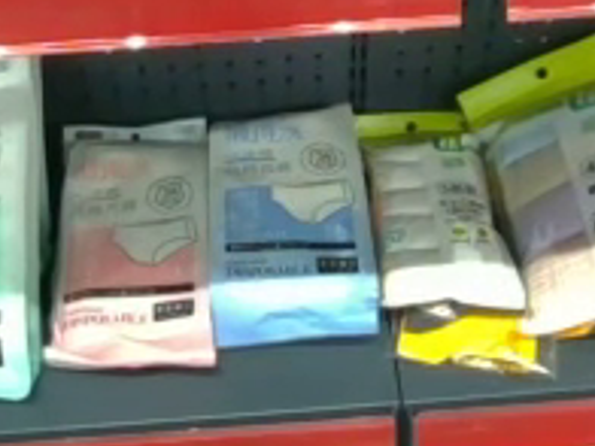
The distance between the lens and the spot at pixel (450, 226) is 73.5cm.
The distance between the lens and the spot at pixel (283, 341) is 71.9cm.
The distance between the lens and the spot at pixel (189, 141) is 79.1cm.
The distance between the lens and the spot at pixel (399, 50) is 79.0cm.
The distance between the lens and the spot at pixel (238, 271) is 71.0cm.
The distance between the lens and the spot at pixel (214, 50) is 77.5cm.
